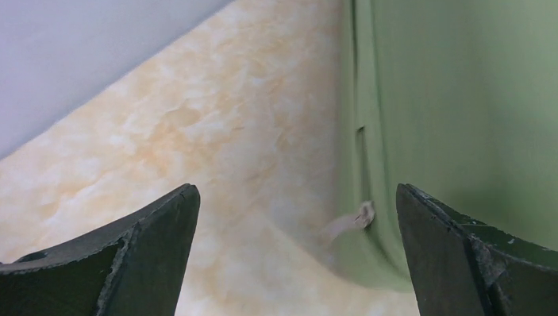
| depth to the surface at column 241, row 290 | 300 millimeters |
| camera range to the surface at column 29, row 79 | 292 millimeters |
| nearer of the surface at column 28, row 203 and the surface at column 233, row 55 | the surface at column 28, row 203 |
